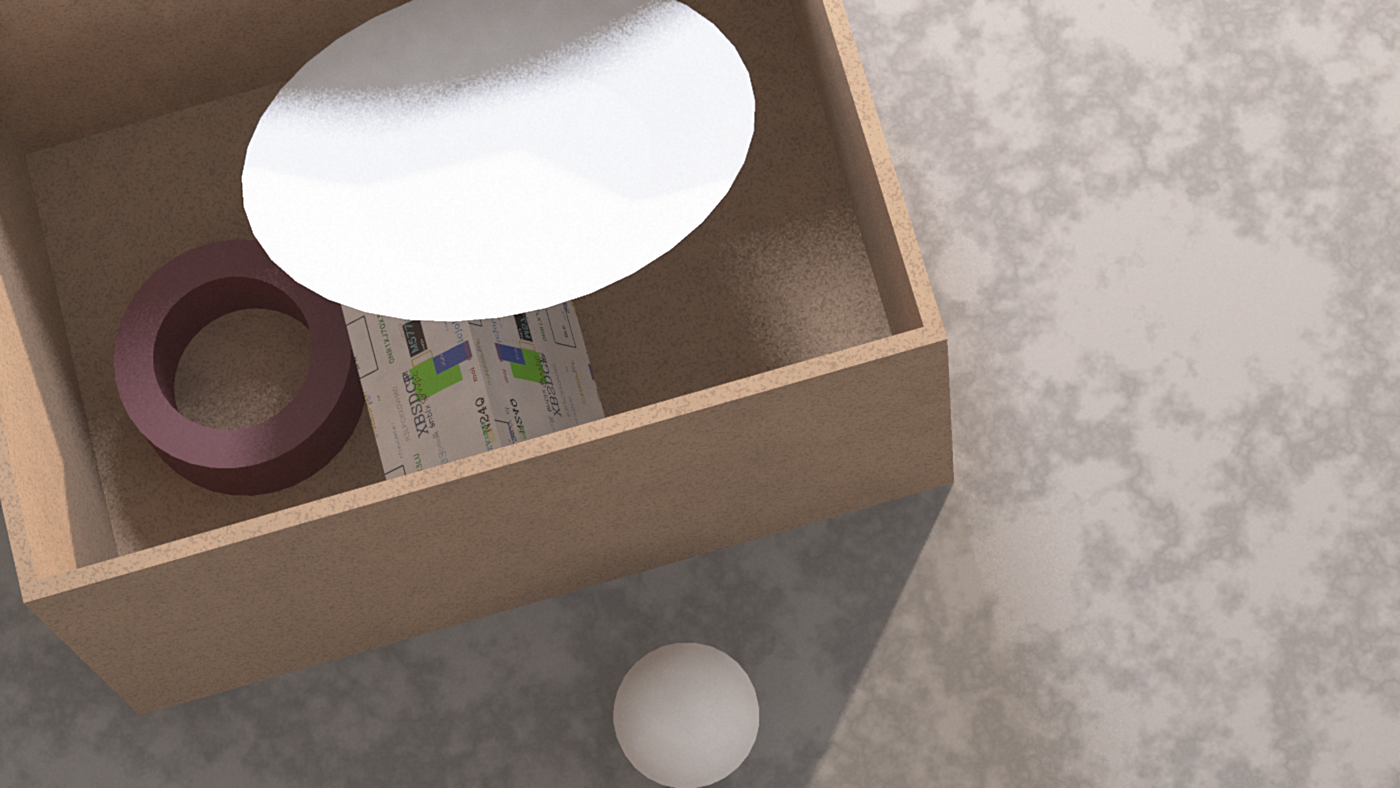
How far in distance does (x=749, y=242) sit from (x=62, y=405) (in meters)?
0.34

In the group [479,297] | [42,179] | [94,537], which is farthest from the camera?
[42,179]

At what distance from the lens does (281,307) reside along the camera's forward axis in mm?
1808

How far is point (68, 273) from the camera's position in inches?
72.16

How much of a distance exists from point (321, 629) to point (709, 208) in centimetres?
27.7

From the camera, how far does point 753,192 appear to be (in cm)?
181.8

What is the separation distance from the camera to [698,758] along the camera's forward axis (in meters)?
1.68

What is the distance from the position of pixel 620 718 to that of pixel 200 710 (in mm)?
211

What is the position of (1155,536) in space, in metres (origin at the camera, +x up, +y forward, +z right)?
(-0.067, 1.755, 0.214)

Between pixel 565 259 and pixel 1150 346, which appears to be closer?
pixel 565 259

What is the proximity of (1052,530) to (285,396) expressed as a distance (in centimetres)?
37.4

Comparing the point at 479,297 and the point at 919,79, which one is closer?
the point at 479,297

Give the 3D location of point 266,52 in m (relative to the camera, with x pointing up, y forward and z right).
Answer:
(0.166, 1.818, -0.211)

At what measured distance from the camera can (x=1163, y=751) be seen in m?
1.72

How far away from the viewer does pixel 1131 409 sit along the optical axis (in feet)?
5.82

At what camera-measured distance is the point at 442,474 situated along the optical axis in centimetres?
156.0

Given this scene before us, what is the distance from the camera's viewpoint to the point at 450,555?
1.66m
